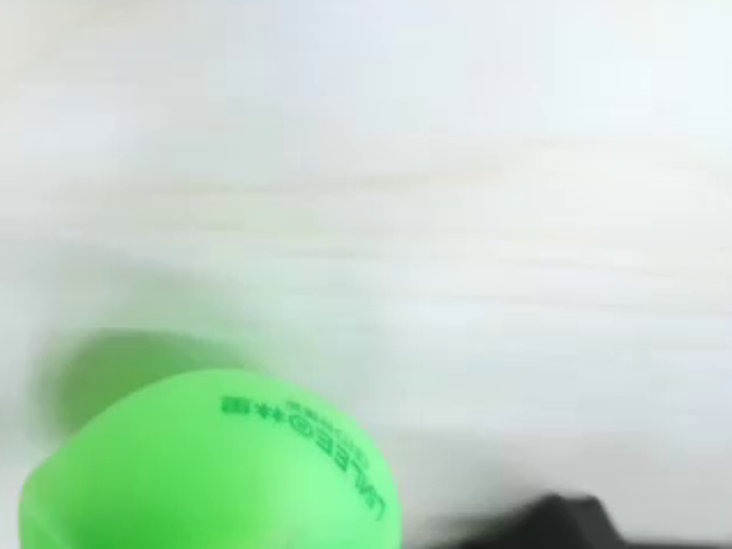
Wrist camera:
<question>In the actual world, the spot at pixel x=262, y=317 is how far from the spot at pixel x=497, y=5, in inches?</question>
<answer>2.2 in</answer>
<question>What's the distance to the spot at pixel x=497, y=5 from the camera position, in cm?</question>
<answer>12.3 cm</answer>
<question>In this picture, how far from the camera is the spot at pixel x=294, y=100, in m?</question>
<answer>0.119 m</answer>
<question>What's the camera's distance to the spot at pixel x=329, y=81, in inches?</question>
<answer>4.7 in</answer>
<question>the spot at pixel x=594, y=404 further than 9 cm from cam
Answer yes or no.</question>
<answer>Yes</answer>
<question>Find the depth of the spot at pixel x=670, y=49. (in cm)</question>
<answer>13.4 cm</answer>
